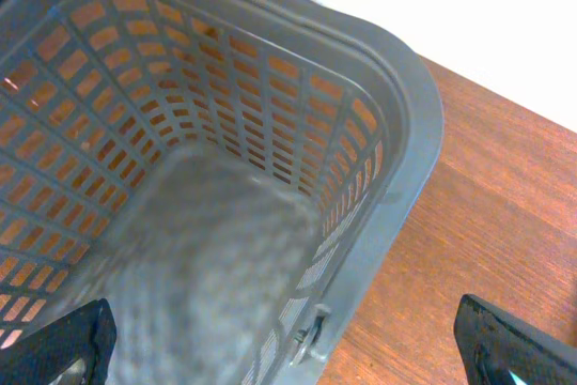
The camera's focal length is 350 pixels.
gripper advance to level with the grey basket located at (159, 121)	35.0 centimeters.
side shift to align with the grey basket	Left by 15.8 centimeters.
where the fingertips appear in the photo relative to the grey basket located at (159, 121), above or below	Below.
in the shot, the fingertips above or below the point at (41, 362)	Above.
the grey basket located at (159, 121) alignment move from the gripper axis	Left by 15.8 centimeters and down by 3.6 centimeters.
